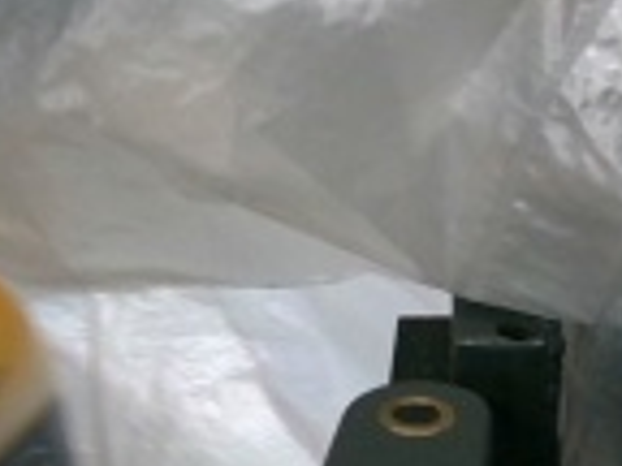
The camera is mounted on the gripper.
Depth to the surface at (412,170), please.
[1] 17.3 centimetres
[2] 9.3 centimetres

[2] 9.3 centimetres

Depth-wise, which is further back, the bag at (300,97) or the surface at (364,459)?
[1] the surface at (364,459)
[2] the bag at (300,97)

[2] the bag at (300,97)

Looking at this photo, what's the depth of the surface at (308,135)?
[1] 9.6 centimetres
[2] 5.7 centimetres
[3] 27.3 centimetres
[4] 16.2 centimetres

[1] 9.6 centimetres

which one closer to camera, the surface at (593,312) or the surface at (213,360)?
[1] the surface at (593,312)
[2] the surface at (213,360)

[1] the surface at (593,312)

Which object lies further away from the lens, the surface at (602,321) or the surface at (174,394)?
[1] the surface at (174,394)
[2] the surface at (602,321)

[1] the surface at (174,394)

